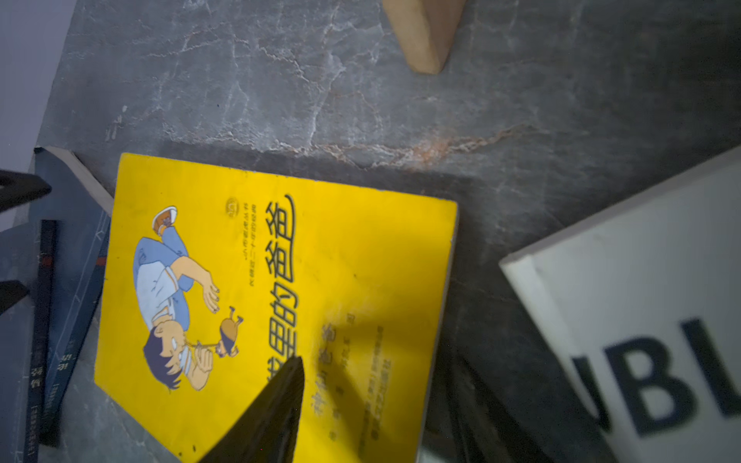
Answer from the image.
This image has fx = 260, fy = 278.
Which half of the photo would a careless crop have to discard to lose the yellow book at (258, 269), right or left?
left

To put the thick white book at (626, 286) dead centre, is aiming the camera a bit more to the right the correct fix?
yes

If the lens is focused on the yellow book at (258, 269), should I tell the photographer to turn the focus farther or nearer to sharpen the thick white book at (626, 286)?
nearer

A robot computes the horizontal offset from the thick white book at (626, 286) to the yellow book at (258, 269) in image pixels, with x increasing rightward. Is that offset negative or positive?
negative

